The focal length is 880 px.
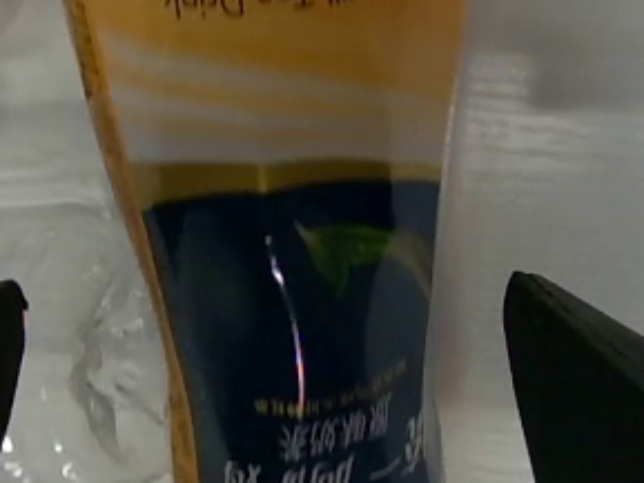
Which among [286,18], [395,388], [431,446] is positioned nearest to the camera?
[286,18]

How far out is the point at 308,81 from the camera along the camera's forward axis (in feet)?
0.379

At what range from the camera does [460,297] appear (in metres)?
0.205

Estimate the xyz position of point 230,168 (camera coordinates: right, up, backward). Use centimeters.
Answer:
(-1.3, 1.0, -12.3)

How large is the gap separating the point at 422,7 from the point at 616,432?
5.8 cm

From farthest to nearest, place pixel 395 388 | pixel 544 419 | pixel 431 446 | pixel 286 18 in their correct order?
pixel 431 446 → pixel 395 388 → pixel 544 419 → pixel 286 18

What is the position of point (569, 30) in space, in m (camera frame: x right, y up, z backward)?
(0.046, 0.040, -0.165)

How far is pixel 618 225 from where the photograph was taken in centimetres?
18.5

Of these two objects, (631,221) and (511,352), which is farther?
(631,221)

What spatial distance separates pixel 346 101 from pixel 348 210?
0.061 feet

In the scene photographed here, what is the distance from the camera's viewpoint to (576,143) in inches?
6.97

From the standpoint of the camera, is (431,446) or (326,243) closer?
(326,243)

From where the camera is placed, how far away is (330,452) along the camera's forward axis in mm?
161

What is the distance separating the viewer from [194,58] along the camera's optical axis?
113mm

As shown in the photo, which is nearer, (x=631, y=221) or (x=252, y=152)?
(x=252, y=152)

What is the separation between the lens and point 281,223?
129 millimetres

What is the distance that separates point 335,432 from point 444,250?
57 mm

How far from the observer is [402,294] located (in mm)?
148

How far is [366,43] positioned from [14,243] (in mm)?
148

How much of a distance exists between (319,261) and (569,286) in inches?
3.26

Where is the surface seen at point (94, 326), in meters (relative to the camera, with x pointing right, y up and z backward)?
(-0.059, -0.022, -0.230)

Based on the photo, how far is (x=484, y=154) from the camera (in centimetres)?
18.3
